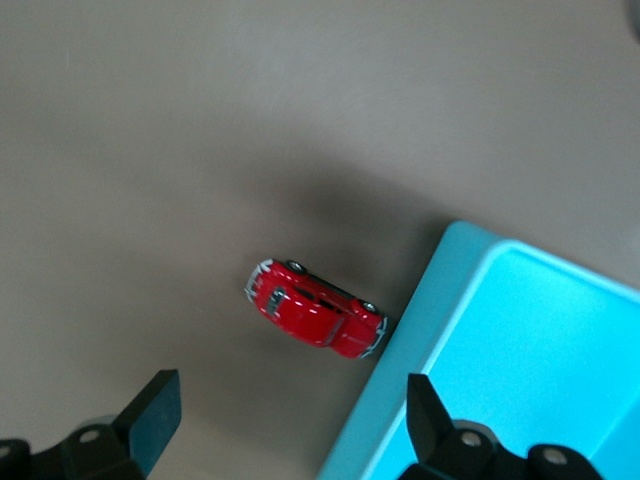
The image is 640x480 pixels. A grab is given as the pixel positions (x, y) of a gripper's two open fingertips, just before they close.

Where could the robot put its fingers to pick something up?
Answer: [[291, 341], [337, 268]]

